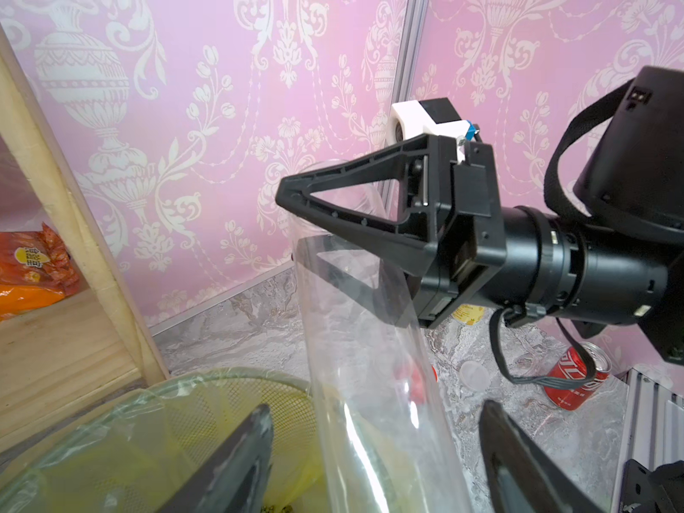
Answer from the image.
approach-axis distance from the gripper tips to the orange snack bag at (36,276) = 18.6 cm
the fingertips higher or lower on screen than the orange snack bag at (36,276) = lower
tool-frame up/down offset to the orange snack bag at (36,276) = down 6.4 cm
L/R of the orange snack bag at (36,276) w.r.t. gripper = left
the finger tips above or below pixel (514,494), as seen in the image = above
